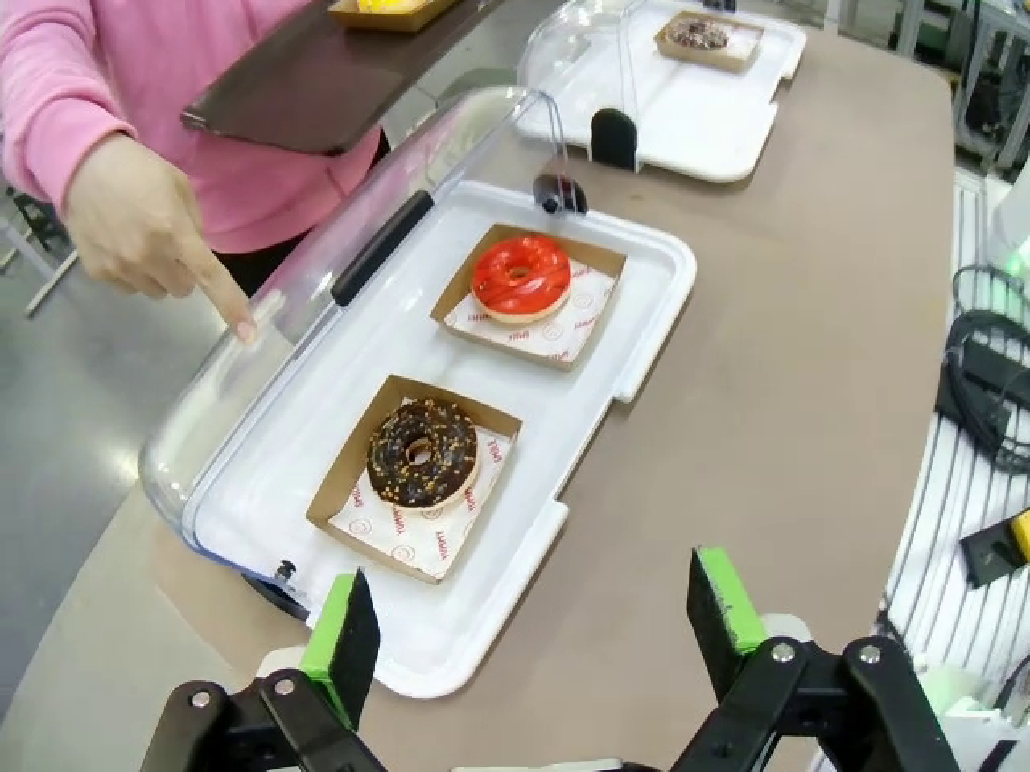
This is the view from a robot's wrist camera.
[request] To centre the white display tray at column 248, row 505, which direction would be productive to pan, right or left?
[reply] left
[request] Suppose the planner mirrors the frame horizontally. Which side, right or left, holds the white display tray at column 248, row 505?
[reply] right
